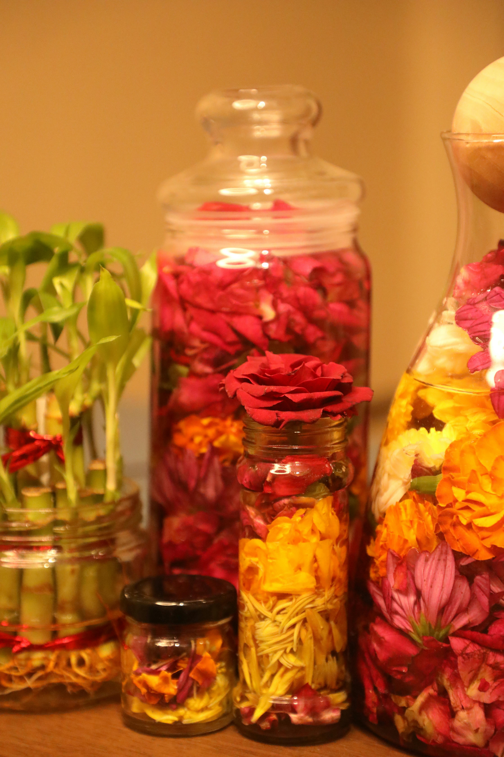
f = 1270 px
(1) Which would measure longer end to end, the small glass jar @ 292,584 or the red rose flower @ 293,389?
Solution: small glass jar
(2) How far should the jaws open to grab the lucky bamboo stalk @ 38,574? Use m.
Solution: 0.013
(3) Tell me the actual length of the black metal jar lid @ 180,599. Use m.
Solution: 0.047
